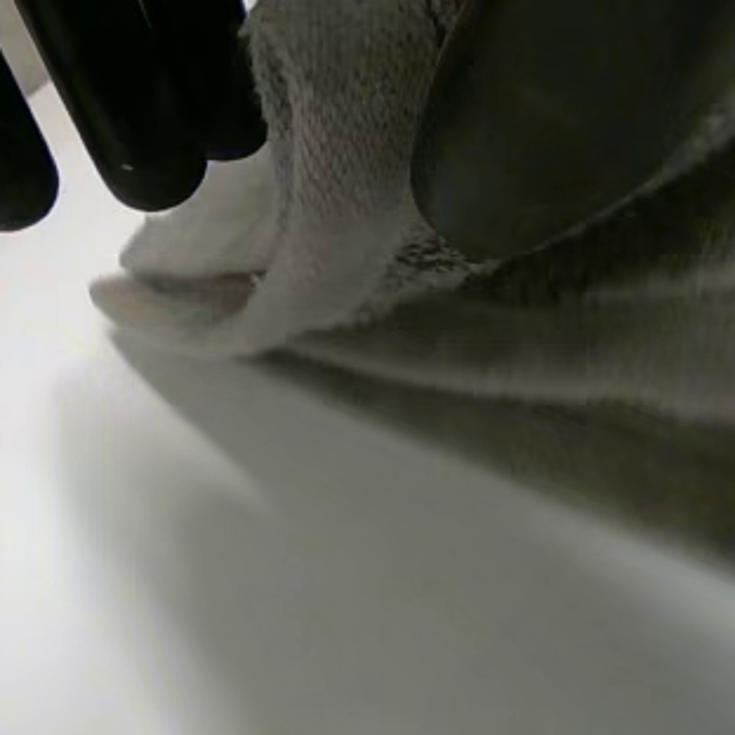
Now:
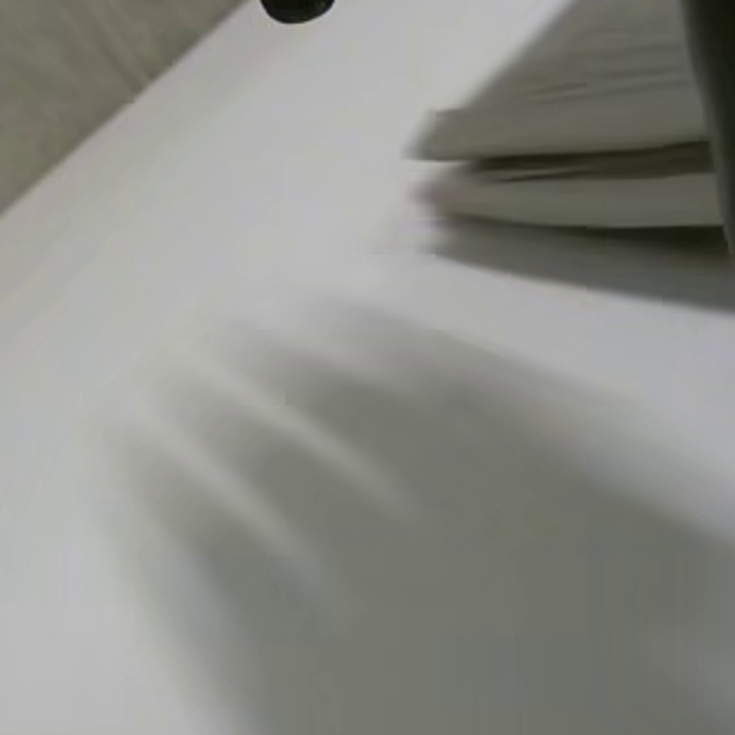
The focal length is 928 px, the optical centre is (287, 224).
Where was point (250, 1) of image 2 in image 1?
out of view
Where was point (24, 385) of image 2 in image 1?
out of view
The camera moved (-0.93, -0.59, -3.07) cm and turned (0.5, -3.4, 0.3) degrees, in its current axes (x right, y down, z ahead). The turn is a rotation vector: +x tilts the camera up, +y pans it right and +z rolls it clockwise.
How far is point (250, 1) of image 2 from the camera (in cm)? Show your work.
Match in image 1: out of view, so can't triangulate
Depth ≈ 70.7 cm
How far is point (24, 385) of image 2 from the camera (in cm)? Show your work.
Match in image 1: out of view, so can't triangulate
Depth ≈ 41.0 cm
